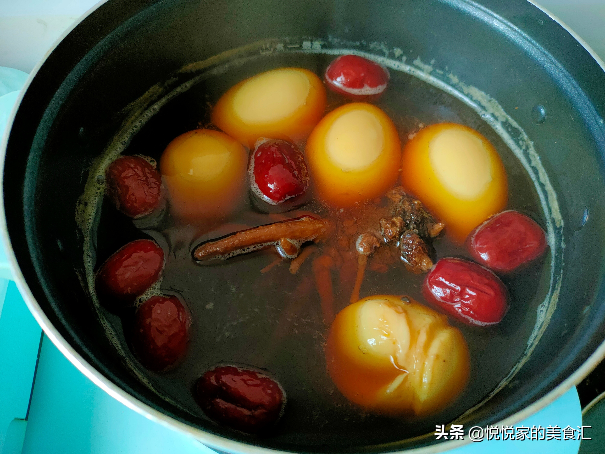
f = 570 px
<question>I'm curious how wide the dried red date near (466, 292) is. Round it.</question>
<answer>0.02 meters</answer>
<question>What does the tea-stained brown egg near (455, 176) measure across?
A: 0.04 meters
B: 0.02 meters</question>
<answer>A: 0.04 meters</answer>
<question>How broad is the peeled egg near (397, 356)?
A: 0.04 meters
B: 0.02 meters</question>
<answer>A: 0.04 meters</answer>
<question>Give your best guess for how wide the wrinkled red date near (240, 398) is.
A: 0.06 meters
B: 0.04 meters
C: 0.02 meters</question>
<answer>C: 0.02 meters</answer>
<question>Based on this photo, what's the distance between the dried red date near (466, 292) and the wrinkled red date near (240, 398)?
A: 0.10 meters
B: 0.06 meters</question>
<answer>A: 0.10 meters</answer>
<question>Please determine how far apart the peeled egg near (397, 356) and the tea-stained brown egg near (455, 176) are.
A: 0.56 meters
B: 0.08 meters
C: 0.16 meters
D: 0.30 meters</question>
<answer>B: 0.08 meters</answer>
